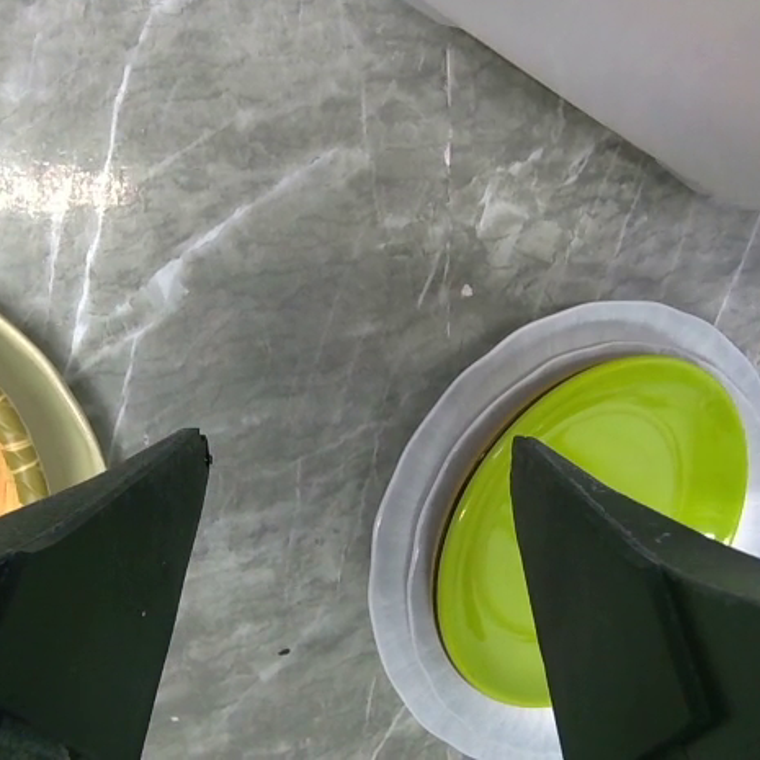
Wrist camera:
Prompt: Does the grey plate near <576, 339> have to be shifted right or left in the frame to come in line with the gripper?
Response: left

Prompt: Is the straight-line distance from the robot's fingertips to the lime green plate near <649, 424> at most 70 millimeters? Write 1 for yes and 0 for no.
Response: 0

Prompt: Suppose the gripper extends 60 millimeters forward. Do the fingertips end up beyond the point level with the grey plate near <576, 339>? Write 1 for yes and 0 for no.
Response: 0

